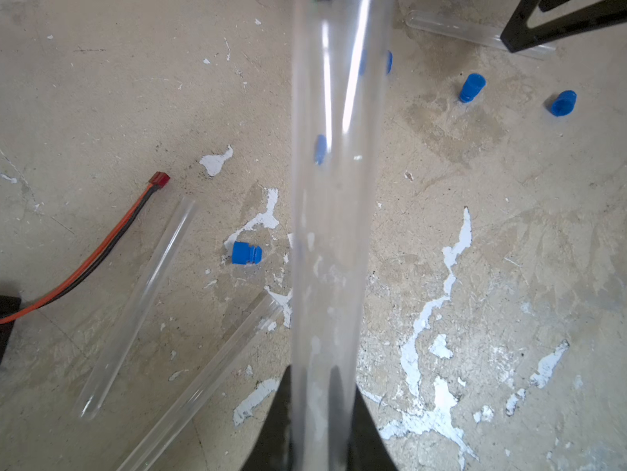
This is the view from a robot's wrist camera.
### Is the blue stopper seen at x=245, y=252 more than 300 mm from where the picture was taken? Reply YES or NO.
NO.

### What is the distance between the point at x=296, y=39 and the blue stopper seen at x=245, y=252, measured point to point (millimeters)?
220

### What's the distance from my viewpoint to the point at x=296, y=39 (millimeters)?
273

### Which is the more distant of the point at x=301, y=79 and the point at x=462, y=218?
point at x=301, y=79

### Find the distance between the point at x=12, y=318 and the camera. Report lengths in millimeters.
181

